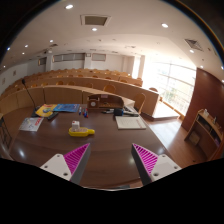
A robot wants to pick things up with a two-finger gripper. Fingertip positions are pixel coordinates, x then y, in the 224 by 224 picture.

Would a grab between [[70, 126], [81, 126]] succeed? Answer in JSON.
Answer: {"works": true}

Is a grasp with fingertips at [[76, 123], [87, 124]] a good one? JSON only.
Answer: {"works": false, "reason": "slips"}

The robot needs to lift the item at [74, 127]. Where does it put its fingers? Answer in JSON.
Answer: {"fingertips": [[71, 125], [81, 126]]}

